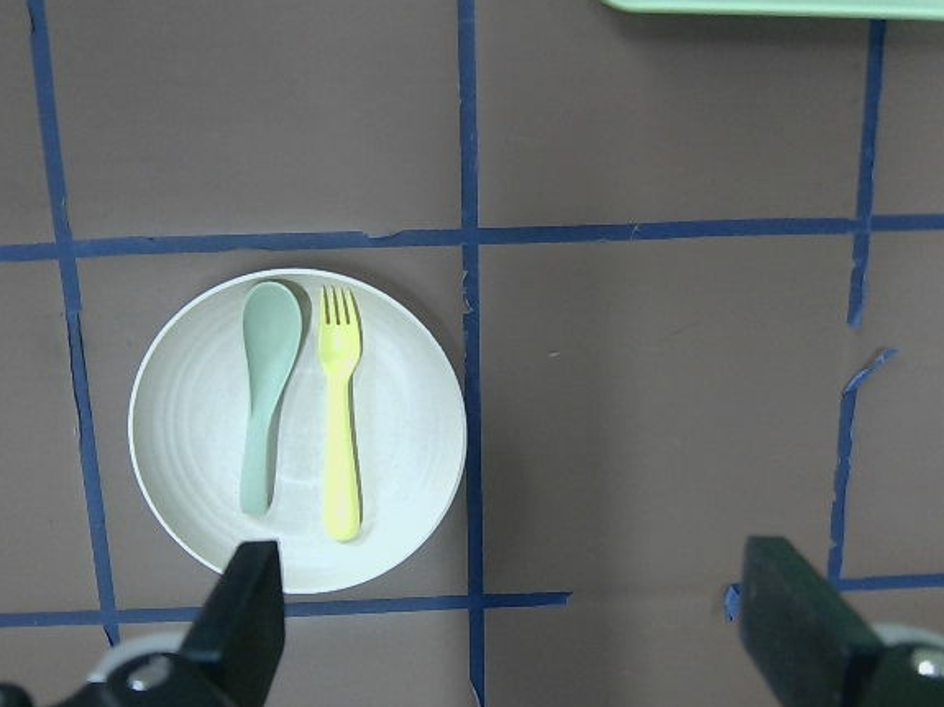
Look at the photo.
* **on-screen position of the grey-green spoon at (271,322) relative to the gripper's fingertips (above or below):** Above
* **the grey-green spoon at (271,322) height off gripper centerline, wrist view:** Up 0.7cm
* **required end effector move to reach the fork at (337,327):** Left 8.8cm, up 0.3cm, forward 30.3cm
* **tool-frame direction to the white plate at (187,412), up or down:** Down
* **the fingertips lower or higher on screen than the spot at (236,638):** Higher
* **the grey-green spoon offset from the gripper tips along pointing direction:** 29.5cm
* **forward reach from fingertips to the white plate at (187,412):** 30.1cm
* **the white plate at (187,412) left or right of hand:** Left
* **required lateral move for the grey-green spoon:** Left
